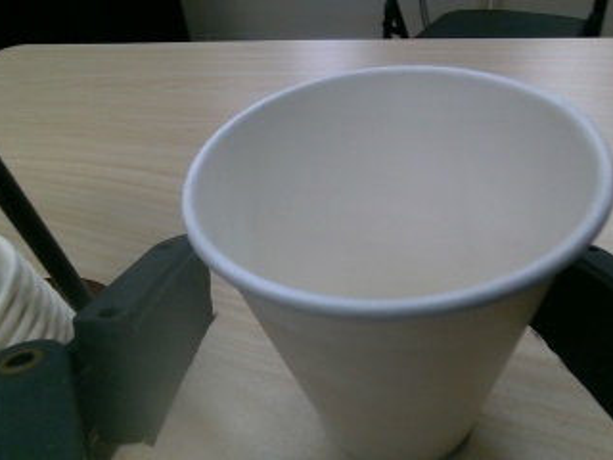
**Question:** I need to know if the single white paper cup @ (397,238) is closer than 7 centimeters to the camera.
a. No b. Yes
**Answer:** a.

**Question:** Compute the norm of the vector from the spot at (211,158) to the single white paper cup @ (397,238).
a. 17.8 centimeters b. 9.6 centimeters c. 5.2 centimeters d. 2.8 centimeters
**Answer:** c.

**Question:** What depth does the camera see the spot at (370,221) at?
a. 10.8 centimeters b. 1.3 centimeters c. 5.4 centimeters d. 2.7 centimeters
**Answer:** a.

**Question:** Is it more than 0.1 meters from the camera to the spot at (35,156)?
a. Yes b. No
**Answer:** a.

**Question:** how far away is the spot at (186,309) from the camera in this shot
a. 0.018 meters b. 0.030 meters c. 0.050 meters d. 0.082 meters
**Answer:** d.

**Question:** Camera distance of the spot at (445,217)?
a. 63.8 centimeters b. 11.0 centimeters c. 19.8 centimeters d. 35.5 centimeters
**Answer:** b.

